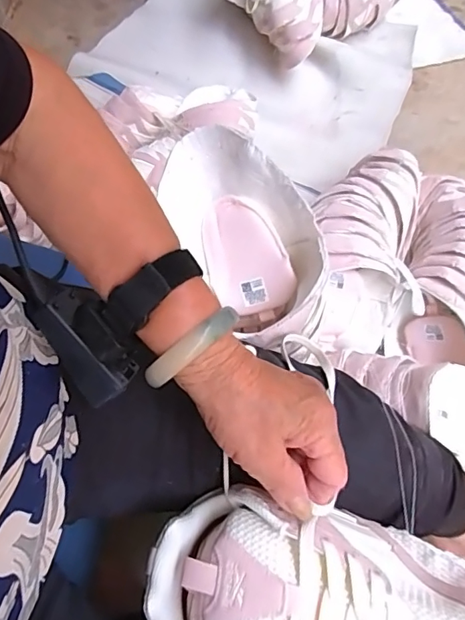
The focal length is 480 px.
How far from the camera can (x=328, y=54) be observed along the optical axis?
1.08 metres

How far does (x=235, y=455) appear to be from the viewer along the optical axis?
0.28 metres

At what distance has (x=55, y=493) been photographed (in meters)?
0.31

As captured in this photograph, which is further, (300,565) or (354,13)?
(354,13)

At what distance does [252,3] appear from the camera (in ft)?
3.47

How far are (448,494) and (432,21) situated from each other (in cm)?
121.6

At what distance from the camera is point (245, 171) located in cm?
44.4

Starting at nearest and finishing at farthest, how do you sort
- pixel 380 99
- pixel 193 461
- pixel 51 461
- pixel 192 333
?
1. pixel 192 333
2. pixel 51 461
3. pixel 193 461
4. pixel 380 99

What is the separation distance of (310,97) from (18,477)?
3.479ft

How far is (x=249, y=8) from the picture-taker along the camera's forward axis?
1.07m

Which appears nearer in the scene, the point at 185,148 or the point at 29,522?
the point at 29,522

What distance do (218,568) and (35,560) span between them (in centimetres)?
10.9

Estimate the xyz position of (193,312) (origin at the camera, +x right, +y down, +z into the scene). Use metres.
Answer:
(-0.024, -0.001, 0.271)

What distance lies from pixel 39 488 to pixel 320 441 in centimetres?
16.5

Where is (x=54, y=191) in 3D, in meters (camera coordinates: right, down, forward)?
(-0.104, -0.070, 0.263)

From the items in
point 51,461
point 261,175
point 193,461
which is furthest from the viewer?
point 261,175

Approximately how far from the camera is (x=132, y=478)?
0.37 meters

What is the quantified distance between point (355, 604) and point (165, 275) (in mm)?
214

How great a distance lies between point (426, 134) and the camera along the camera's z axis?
104.1cm

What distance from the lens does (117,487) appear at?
370 millimetres

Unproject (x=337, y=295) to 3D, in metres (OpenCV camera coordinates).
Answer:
(0.153, -0.030, 0.742)

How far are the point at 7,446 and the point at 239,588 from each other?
0.16 meters
